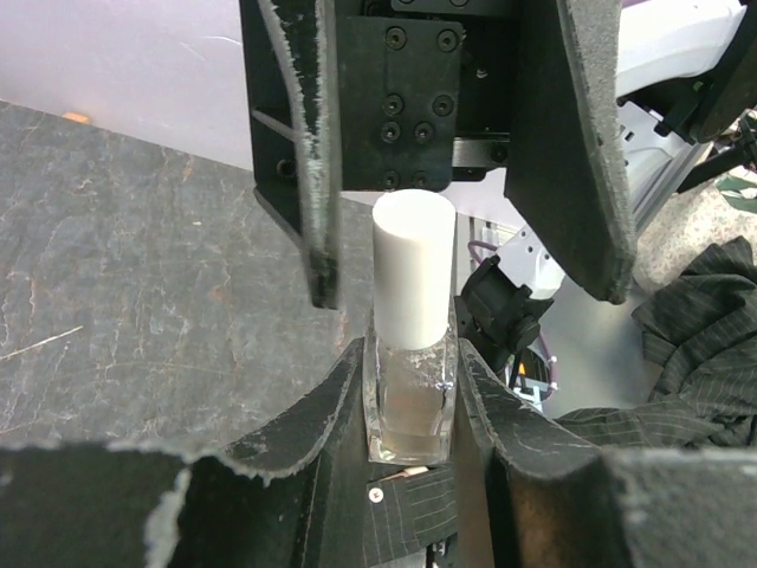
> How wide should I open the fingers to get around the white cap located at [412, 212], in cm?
1.5 centimetres
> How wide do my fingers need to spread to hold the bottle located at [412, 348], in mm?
20 millimetres
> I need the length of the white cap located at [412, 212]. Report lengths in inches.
1.3 inches
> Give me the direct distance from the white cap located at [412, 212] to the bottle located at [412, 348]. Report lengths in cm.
3.2 centimetres
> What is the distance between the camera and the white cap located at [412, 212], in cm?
9.4 centimetres
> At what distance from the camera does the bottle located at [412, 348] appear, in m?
0.111 metres
